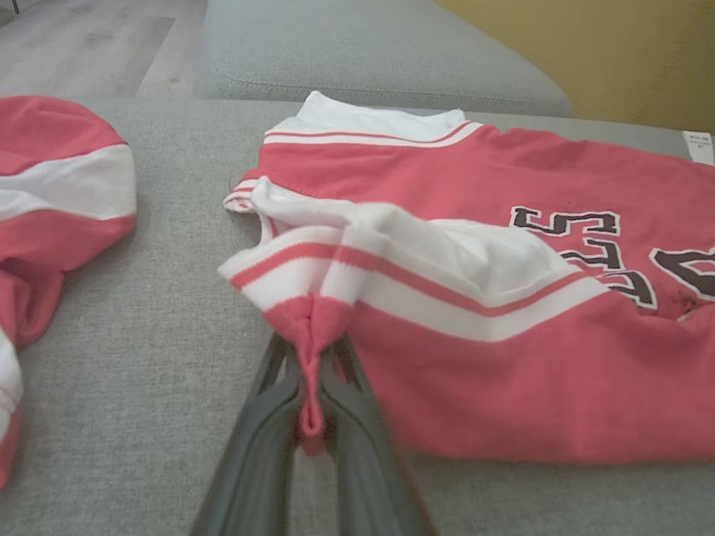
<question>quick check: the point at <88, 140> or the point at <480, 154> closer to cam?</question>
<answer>the point at <88, 140></answer>
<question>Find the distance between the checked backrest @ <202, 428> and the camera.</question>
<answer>I can't answer that: there isn't a checked backrest in the photo.</answer>
